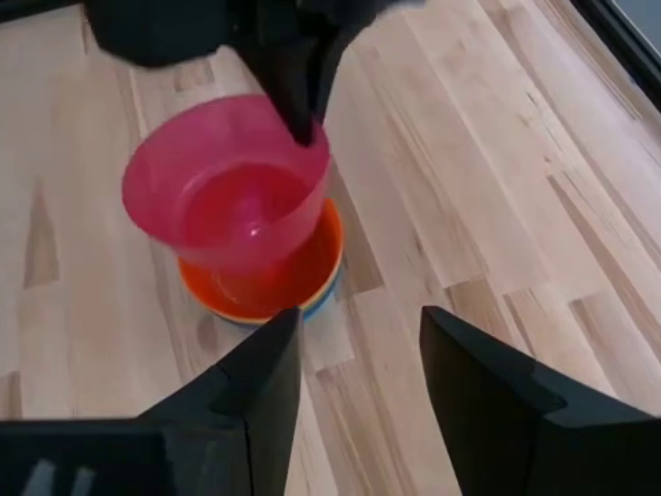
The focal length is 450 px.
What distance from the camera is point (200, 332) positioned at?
1.210 ft

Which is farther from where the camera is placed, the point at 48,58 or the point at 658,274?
the point at 48,58

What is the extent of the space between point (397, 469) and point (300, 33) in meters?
0.294

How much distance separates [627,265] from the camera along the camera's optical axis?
1.254 ft

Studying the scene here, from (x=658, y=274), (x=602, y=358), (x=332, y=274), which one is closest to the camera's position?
(x=332, y=274)

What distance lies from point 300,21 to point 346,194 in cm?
20.1

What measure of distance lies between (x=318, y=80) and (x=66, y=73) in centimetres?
38.4

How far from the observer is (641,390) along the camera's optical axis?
1.120 feet

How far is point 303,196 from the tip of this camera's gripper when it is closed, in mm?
181

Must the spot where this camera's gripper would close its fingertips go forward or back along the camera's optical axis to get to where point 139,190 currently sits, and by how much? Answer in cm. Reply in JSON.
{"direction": "forward", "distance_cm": 15.8}

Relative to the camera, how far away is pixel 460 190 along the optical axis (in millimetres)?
416

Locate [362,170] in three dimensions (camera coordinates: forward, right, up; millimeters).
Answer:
(428, 31, 74)

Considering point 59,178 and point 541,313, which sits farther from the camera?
point 59,178

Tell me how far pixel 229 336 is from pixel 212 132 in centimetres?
16.6

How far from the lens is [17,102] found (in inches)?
18.71

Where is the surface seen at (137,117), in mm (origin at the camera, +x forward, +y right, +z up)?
(461, -202, 136)

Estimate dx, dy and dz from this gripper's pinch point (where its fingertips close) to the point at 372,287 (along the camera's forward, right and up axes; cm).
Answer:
(27.1, 2.7, -1.4)

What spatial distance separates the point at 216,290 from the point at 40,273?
0.185 meters

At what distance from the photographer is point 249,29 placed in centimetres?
21.1

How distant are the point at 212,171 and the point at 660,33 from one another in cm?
197.2

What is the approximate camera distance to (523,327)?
364 mm

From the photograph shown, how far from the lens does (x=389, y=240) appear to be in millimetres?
398

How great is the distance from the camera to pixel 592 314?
1.202 ft

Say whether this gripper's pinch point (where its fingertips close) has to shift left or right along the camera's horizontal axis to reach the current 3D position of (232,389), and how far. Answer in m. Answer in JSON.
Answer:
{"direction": "left", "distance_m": 0.023}

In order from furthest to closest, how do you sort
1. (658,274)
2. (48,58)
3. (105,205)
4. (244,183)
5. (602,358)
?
(48,58) > (105,205) > (658,274) > (602,358) > (244,183)

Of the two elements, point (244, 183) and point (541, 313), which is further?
point (541, 313)

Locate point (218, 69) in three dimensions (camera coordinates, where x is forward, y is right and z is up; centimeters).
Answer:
(48.5, -12.2, 19.4)
